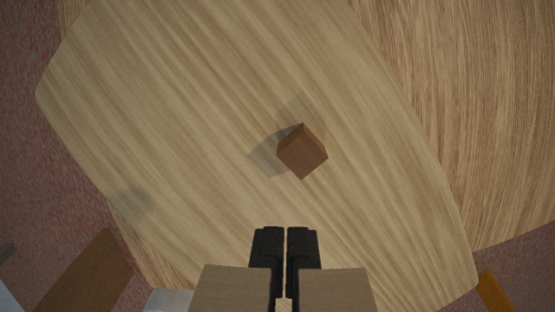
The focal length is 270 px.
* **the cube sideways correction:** Right: 10 millimetres.
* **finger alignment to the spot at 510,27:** Right: 217 millimetres / up: 125 millimetres.
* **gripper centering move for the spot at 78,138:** Left: 221 millimetres / up: 4 millimetres.
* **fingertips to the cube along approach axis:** 104 millimetres.
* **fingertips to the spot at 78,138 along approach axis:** 134 millimetres.
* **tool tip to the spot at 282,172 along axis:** 132 millimetres.
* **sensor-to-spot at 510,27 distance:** 166 millimetres.
